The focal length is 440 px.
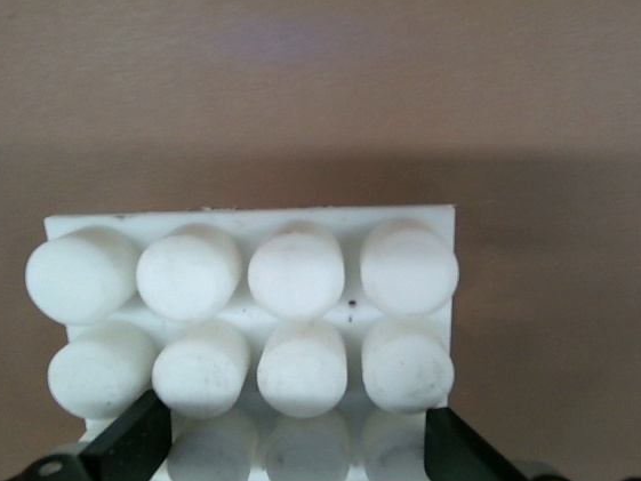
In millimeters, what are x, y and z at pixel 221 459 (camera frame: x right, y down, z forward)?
(-29, 65, 132)

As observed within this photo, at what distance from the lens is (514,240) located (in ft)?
0.469

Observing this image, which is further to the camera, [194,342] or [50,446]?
[50,446]

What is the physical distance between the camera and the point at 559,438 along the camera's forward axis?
16.1cm

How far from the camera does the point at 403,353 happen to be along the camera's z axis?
12.0cm

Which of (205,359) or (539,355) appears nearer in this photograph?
(205,359)

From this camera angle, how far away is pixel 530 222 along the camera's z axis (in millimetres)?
141

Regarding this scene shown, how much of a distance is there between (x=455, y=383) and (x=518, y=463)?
0.136 ft

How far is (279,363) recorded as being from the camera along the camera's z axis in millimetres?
123

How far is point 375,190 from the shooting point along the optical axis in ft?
0.460

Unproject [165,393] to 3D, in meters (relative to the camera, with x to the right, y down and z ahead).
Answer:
(-0.045, 0.044, 0.128)

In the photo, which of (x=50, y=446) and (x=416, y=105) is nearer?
(x=416, y=105)

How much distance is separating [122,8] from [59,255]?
0.074 meters

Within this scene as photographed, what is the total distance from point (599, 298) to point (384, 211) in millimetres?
86

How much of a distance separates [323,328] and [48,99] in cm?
10.9

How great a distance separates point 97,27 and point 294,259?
0.301ft

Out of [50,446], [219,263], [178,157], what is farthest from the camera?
[50,446]

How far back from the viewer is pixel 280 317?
122mm

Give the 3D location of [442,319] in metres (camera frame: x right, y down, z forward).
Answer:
(0.036, 0.023, 0.130)

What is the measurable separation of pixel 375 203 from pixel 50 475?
0.357 ft

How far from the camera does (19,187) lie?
14.4 centimetres

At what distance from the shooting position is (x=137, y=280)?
4.80 inches

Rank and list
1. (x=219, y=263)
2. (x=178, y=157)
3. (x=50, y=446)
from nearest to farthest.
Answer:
(x=219, y=263), (x=178, y=157), (x=50, y=446)
